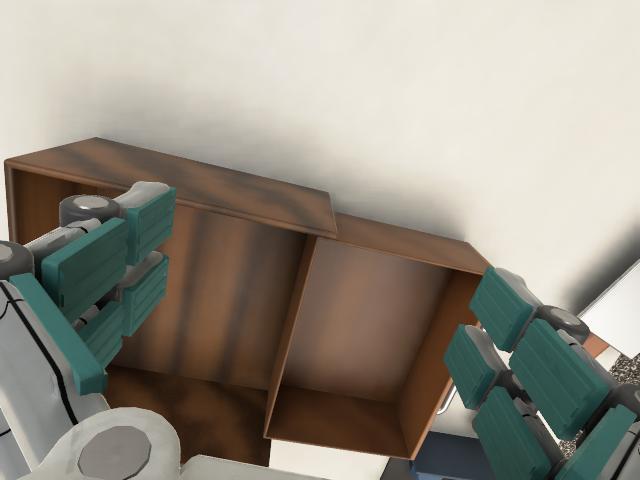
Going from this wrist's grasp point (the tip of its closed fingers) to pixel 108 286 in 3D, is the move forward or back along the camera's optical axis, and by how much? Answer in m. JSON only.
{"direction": "back", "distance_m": 0.048}

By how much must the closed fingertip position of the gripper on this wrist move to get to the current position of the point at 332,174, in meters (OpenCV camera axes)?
(0.008, -0.061, 0.107)

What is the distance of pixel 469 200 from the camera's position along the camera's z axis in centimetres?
26.5

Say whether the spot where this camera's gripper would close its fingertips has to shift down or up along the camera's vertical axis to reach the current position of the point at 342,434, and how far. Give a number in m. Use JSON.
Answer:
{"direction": "down", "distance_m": 0.135}

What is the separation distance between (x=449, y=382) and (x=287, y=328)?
0.388ft

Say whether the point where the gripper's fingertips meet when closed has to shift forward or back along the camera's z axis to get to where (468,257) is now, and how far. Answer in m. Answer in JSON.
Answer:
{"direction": "forward", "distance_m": 0.094}

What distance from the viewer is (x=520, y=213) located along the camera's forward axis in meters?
0.27

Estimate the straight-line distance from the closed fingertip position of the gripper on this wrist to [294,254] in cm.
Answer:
12.6

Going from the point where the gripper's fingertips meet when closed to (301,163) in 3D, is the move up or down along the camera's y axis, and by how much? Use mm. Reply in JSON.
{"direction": "up", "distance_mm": 68}

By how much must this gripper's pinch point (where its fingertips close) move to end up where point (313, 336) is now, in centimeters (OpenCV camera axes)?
(-0.6, 6.2, 15.3)

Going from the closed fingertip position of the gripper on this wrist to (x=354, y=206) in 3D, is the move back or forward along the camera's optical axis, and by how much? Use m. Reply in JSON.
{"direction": "forward", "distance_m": 0.116}

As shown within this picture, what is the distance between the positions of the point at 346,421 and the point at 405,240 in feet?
0.53

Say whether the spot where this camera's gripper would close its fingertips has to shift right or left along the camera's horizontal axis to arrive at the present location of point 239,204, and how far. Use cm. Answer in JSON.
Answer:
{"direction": "left", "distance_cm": 4.2}

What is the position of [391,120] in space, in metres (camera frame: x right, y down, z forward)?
(0.047, -0.078, 0.242)

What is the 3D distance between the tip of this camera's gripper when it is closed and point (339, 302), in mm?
145

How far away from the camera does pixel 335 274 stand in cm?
27.9

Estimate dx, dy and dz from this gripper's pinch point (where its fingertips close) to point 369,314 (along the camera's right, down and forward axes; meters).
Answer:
(0.039, 0.043, 0.146)

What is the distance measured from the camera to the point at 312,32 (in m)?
0.22

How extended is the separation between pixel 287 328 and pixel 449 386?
12.0cm

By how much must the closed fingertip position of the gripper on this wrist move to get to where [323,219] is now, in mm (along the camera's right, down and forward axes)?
(1, -27, 53)
